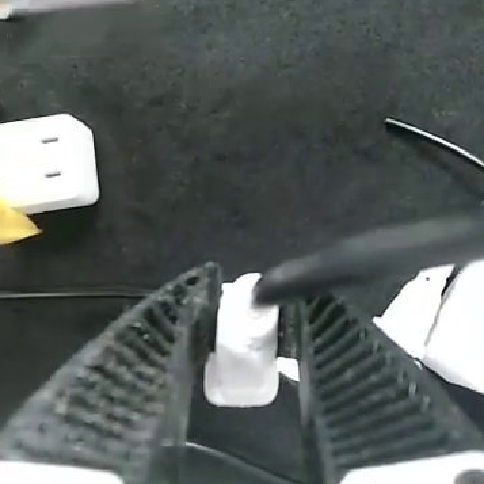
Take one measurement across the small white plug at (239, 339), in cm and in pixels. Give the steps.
True size ≈ 1.2 cm
Endpoints: (215, 337), (277, 343)
Size in pixels = √((277 - 215)² + (343 - 337)²) = 62 px
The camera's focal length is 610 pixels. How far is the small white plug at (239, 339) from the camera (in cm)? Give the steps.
Distance from the camera = focal length · true size / size in pixels = 610 · 1.2 / 62 = 11.8 cm
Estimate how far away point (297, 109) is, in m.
0.24
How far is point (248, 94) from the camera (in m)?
0.24
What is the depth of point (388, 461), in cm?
8.1
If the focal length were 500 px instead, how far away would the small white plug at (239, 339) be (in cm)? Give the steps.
Distance from the camera = focal length · true size / size in pixels = 500 · 1.2 / 62 = 9.7 cm
